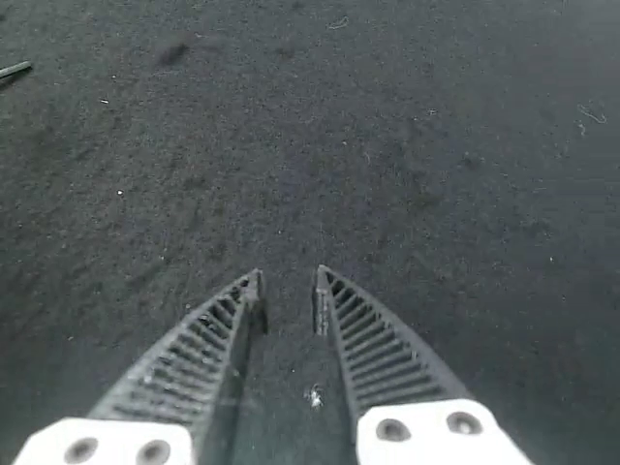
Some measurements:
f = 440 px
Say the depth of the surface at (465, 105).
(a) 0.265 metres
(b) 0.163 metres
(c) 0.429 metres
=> a
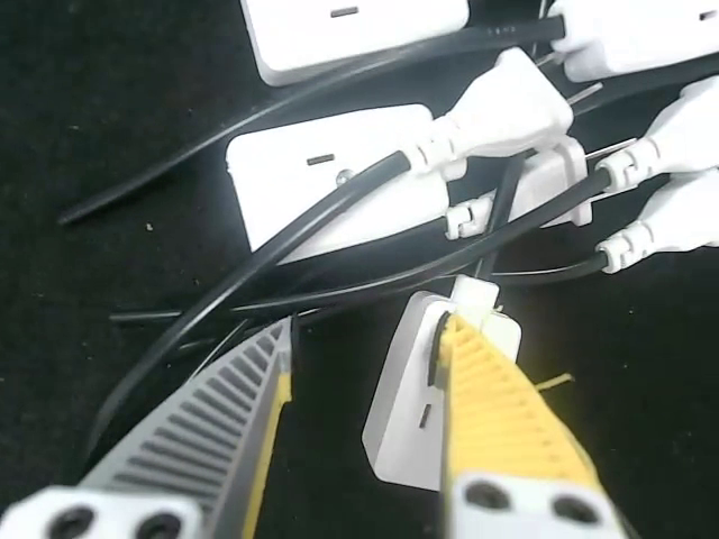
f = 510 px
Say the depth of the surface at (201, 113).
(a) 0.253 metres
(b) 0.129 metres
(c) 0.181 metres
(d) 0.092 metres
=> b
